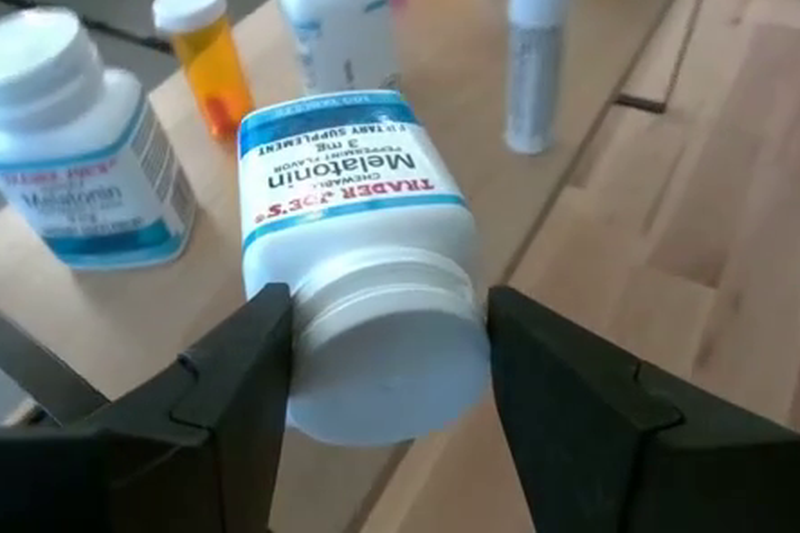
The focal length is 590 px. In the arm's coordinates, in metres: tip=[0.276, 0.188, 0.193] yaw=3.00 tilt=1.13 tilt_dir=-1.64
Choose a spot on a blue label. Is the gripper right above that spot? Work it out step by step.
Blue label: at (341, 180)
Spot straight below the gripper: (400, 315)
Gap right in the image ~ -0.009 m
Gap up in the image ~ 0.023 m
Image right, in the arm's axes = (cos(yaw), sin(yaw)) = (cos(3.00), sin(3.00)) = (-0.990, 0.141)
Image up, in the arm's axes = (-sin(yaw), cos(yaw)) = (-0.141, -0.990)
Move = gap right * image right + gap up * image up = -0.009 * (-0.990, 0.141) + 0.023 * (-0.141, -0.990) = (0.006, -0.024) m
Goal = tip + move = (0.276, 0.188) + (0.006, -0.024) = (0.282, 0.164) m
Distance to move = sqrt(0.006**2 + (-0.024)**2) = 0.025 m
Lined up (within 0.02 m)? 0.025 >= 0.02, so no
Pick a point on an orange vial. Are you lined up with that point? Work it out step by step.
Orange vial: at (204, 47)
Spot straight below the gripper: (400, 315)
Gap right in the image ~ -0.067 m
Gap up in the image ~ 0.137 m
Image right, in the arm's axes = (cos(yaw), sin(yaw)) = (cos(3.00), sin(3.00)) = (-0.990, 0.141)
Image up, in the arm's axes = (-sin(yaw), cos(yaw)) = (-0.141, -0.990)
Move = gap right * image right + gap up * image up = -0.067 * (-0.990, 0.141) + 0.137 * (-0.141, -0.990) = (0.047, -0.145) m
Goal = tip + move = (0.276, 0.188) + (0.047, -0.145) = (0.323, 0.043) m
Distance to move = sqrt(0.047**2 + (-0.145)**2) = 0.152 m
Lined up (within 0.02 m)? 0.152 >= 0.02, so no
